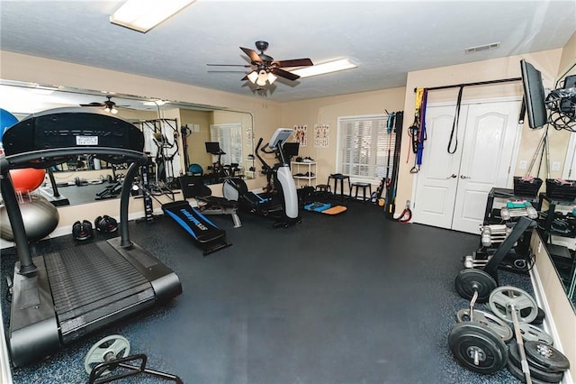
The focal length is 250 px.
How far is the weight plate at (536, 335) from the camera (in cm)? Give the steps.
Endpoints: (520, 330), (551, 336)
True span ~ 24.0 cm
Apparent span = sqrt((551 - 520)**2 + (336 - 330)**2) = 32 px
Depth = focal length * true span / apparent span = 250 * 24.0 / 32 = 187.5 cm
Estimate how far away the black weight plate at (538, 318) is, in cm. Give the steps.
Endpoints: (542, 309), (532, 324)
True span ~ 15.9 cm
Apparent span = sqrt((542 - 532)**2 + (324 - 309)**2) = 18 px
Depth = focal length * true span / apparent span = 250 * 15.9 / 18 = 220.8 cm
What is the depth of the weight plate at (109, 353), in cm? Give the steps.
Endpoints: (83, 363), (129, 341)
True span ~ 35.5 cm
Apparent span = sqrt((129 - 83)**2 + (363 - 341)**2) = 51 px
Depth = focal length * true span / apparent span = 250 * 35.5 / 51 = 174.0 cm
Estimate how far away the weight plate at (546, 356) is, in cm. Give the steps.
Endpoints: (524, 345), (569, 367)
True span ~ 32.7 cm
Apparent span = sqrt((569 - 524)**2 + (367 - 345)**2) = 50 px
Depth = focal length * true span / apparent span = 250 * 32.7 / 50 = 163.5 cm
